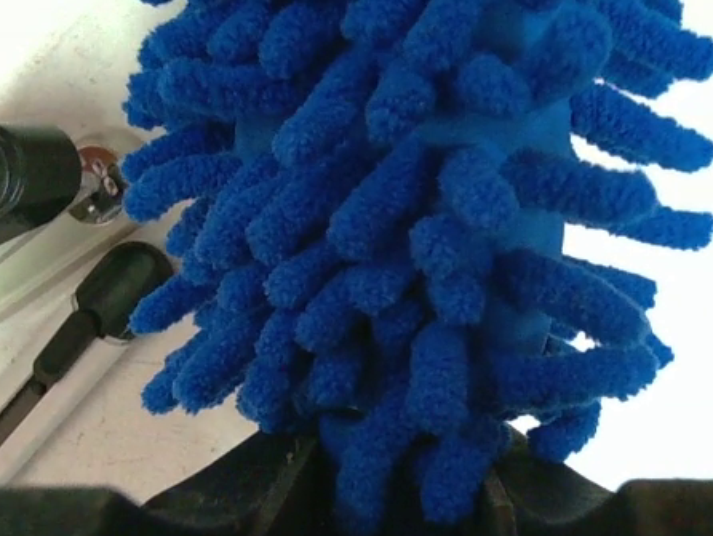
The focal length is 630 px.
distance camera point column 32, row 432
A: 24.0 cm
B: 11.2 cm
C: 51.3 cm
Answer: A
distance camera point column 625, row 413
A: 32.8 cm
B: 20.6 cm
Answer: B
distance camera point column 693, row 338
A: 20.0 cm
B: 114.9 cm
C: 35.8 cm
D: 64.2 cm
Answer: A
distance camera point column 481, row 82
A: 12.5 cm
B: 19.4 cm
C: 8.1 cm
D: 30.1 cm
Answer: C
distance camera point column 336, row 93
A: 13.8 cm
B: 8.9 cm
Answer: B
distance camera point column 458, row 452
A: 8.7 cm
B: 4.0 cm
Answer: A
